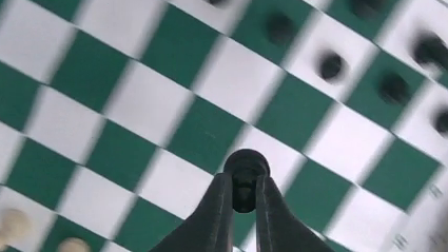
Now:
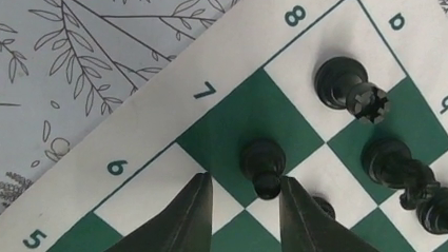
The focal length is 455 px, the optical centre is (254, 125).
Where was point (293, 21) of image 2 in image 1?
out of view
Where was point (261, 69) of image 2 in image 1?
out of view
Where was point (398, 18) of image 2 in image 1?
out of view
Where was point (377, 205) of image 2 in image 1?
out of view
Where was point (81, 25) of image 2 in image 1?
out of view
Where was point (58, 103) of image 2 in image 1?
out of view
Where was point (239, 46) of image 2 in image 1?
out of view
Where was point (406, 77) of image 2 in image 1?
out of view
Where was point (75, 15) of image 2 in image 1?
out of view
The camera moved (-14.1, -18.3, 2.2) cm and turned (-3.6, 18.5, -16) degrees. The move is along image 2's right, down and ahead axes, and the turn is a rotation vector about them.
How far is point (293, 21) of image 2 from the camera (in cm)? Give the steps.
Same point in image 1: out of view, so can't triangulate
Depth ≈ 14.2 cm
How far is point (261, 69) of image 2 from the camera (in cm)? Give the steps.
Same point in image 1: out of view, so can't triangulate
Depth ≈ 14.6 cm
